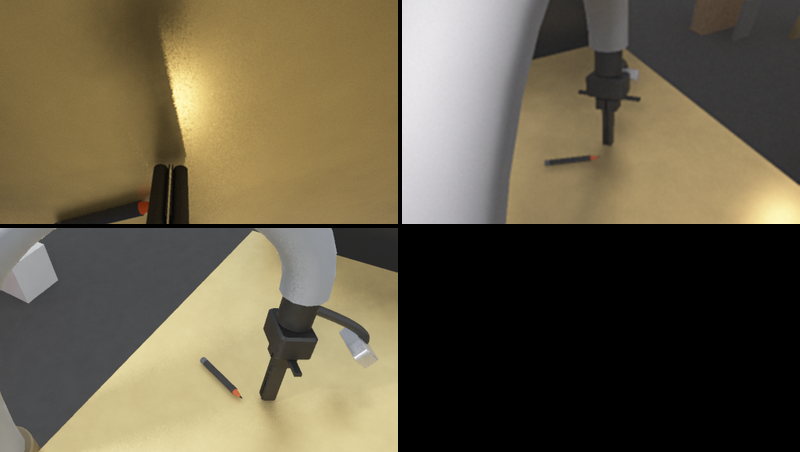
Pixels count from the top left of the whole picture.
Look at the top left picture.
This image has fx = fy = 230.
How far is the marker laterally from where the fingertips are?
54 mm left, more or less.

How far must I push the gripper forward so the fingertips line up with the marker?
8 mm forward.

